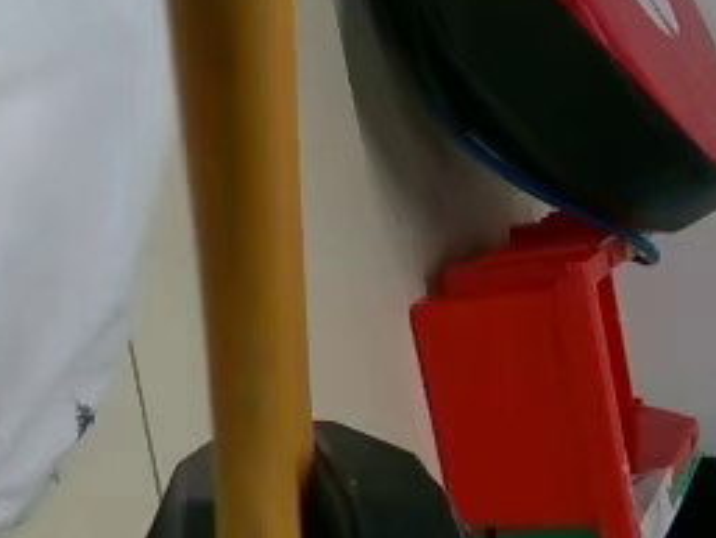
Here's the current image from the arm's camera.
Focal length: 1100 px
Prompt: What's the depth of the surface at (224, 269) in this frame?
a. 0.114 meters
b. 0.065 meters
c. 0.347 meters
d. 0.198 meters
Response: b

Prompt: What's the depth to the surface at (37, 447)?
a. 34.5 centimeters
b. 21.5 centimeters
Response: b

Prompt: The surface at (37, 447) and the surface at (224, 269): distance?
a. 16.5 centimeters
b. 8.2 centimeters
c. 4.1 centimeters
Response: a

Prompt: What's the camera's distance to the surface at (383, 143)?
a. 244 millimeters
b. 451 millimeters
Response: b

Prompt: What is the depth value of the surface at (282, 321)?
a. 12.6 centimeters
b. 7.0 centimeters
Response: b

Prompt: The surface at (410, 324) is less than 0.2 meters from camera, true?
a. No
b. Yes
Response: a

